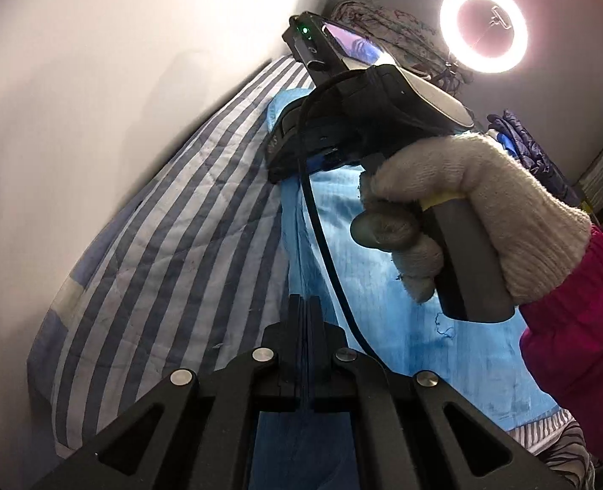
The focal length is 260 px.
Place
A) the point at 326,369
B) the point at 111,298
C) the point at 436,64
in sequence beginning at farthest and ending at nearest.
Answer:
the point at 436,64 → the point at 111,298 → the point at 326,369

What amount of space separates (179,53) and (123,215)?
162 mm

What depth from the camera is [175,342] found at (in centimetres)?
15.1

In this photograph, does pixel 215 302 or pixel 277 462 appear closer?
pixel 277 462

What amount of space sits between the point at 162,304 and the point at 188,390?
120 mm

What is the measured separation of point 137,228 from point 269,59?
0.48m

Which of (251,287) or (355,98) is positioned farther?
(251,287)

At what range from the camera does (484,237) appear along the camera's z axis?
0.10 m

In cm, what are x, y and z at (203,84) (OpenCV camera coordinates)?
(-12.2, -19.9, 26.4)

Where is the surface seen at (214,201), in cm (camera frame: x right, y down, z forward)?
(-7.9, -3.9, 22.5)

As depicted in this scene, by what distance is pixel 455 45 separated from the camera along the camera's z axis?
429 millimetres

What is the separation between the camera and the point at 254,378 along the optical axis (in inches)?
2.79

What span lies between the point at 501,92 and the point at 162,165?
1746 millimetres

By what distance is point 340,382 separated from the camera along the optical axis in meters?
0.07

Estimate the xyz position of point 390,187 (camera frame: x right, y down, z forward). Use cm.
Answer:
(4.0, -2.5, 11.0)

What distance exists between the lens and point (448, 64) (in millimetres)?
502

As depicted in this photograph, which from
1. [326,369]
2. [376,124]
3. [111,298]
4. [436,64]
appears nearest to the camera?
[326,369]

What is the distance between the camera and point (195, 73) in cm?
23.0

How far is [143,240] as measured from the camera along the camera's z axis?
0.588 feet

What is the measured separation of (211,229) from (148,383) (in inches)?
5.14

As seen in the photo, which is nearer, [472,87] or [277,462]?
[277,462]

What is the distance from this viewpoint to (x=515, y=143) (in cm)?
47.3

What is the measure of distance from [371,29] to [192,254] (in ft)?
4.04
